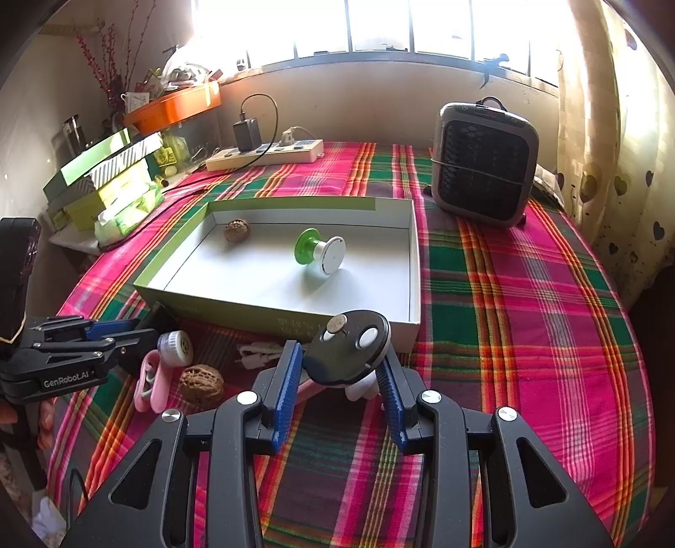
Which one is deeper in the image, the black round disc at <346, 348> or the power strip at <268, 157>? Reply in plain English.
I'd go with the power strip.
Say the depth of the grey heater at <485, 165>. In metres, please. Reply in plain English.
0.212 m, roughly.
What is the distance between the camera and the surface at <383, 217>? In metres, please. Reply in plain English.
Roughly 0.253 m from the viewpoint.
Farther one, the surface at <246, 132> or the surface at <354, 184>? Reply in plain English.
That's the surface at <246, 132>.
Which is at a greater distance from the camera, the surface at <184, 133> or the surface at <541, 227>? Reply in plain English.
The surface at <184, 133> is further.
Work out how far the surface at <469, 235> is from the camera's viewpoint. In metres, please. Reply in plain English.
Maybe 0.249 m.
